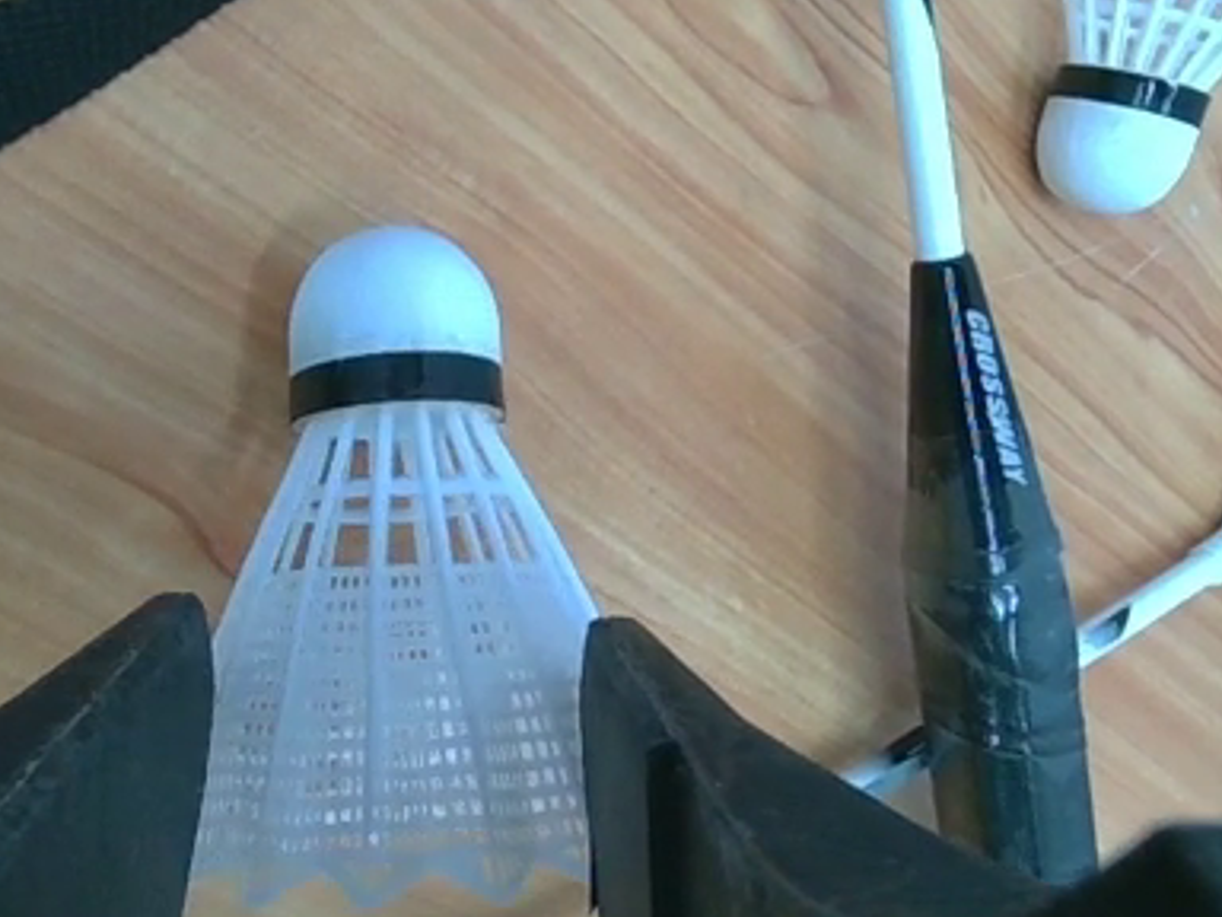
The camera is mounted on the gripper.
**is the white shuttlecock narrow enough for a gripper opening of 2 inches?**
Yes.

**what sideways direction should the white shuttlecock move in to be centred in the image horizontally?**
Right.

